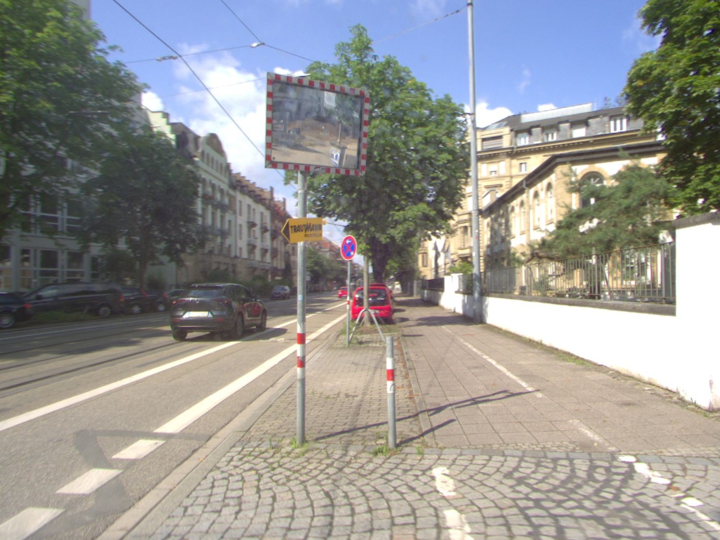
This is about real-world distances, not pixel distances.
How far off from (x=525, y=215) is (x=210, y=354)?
1038 inches

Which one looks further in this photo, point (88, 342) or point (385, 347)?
point (88, 342)

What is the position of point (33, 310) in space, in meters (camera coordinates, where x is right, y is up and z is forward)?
(-13.05, -1.57, 19.60)

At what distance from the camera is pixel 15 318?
63.0 ft

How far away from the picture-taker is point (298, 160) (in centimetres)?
395

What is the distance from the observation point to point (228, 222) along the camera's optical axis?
219ft

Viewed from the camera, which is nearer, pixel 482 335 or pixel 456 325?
pixel 482 335

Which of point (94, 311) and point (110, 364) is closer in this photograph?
point (110, 364)

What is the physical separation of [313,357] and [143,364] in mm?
3047

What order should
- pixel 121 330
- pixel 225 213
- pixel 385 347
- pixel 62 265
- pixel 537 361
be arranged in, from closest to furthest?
pixel 537 361 → pixel 385 347 → pixel 121 330 → pixel 62 265 → pixel 225 213

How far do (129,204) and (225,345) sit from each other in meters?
25.6

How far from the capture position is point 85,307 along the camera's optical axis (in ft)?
76.8

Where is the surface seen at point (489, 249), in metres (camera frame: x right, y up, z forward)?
(12.00, 1.82, 43.41)

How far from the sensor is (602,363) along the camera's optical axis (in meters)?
7.18

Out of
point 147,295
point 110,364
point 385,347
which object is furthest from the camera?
point 147,295

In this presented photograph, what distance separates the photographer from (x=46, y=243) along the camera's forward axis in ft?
113

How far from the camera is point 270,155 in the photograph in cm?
388

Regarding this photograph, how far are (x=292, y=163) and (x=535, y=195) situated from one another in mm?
28658

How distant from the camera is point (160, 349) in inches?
414

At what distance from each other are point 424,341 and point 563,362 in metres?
4.13

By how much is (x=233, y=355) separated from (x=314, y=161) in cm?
666

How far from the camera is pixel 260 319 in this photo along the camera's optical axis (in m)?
15.2

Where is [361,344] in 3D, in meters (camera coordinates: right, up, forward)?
(0.06, -1.70, 11.17)
